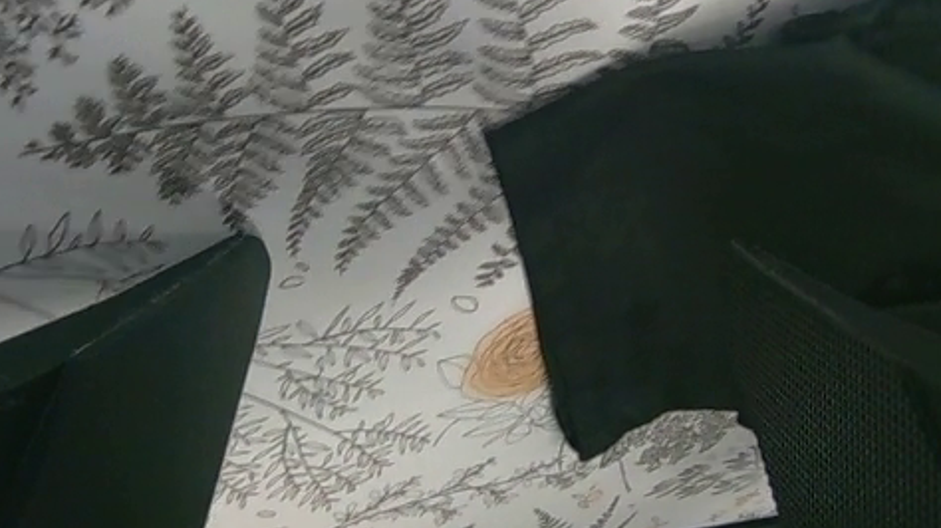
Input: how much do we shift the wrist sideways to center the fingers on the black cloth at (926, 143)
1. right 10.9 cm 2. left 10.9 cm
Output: 1.
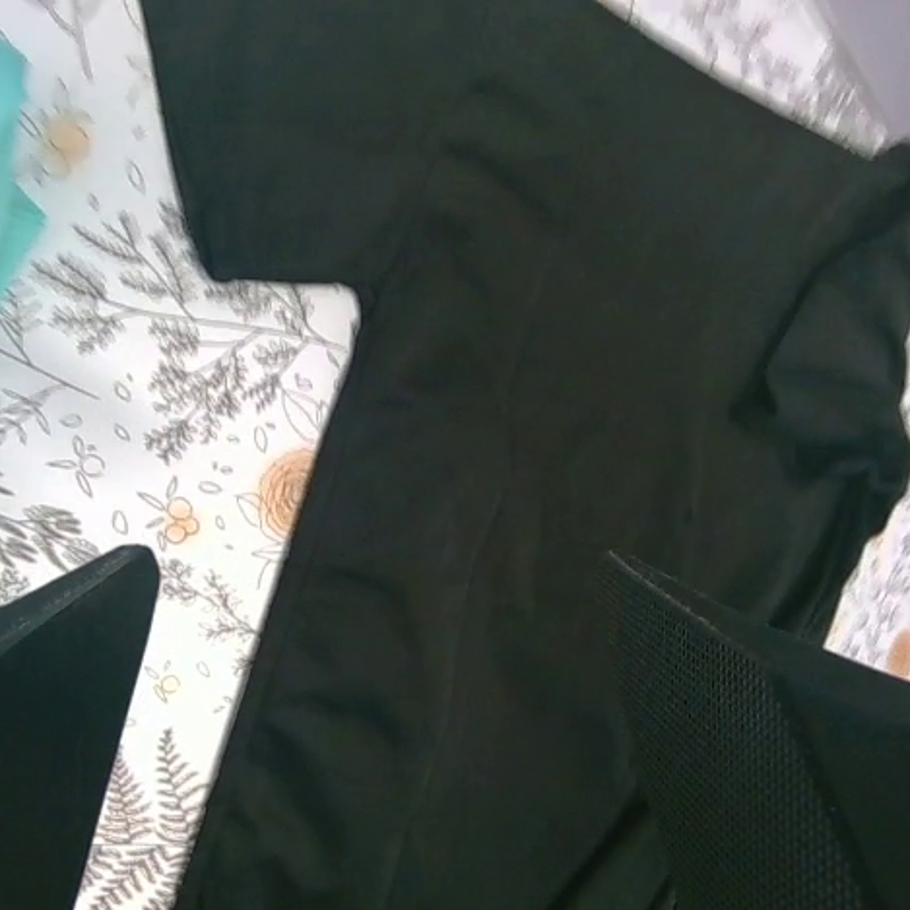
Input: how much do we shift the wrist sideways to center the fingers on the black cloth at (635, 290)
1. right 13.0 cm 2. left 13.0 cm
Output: 1.
